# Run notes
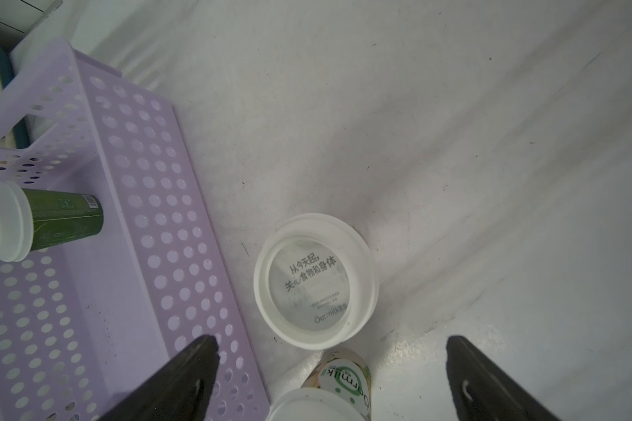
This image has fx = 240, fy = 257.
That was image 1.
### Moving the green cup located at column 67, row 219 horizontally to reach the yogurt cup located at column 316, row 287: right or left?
right

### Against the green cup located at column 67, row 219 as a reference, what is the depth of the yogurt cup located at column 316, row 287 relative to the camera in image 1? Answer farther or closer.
closer

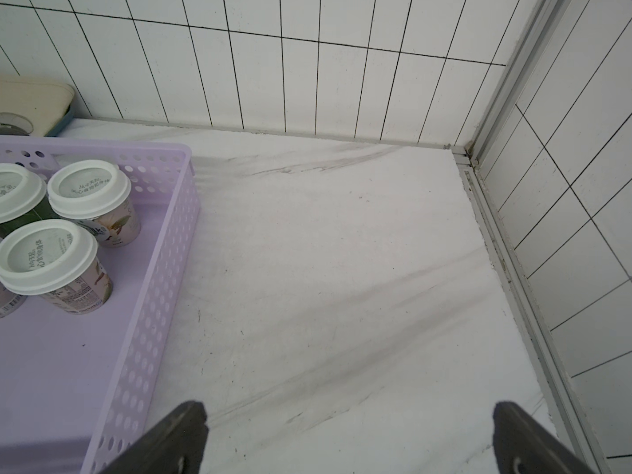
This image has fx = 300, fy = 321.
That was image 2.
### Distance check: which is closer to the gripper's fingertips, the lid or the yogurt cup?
yogurt cup

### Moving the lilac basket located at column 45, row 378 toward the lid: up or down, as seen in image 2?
up

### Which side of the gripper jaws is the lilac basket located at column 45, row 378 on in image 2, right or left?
left

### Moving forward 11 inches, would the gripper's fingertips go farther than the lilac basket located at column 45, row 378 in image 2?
yes

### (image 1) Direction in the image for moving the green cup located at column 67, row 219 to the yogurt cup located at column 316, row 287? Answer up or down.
down

